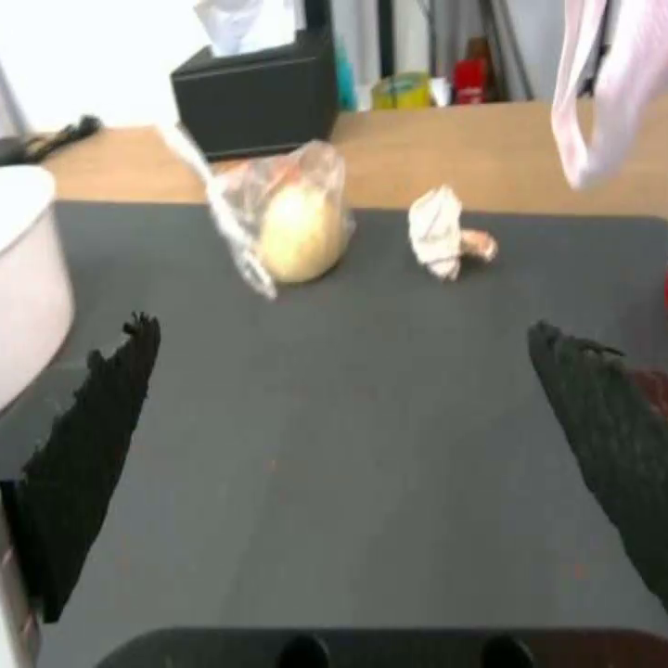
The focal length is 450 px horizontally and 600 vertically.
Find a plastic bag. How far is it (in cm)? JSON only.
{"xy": [285, 221], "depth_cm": 37.0}
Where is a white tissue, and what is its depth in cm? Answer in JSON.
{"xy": [253, 29], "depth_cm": 62.0}
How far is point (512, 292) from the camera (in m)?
0.348
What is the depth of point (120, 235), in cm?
51.9
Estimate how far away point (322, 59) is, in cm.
61.1
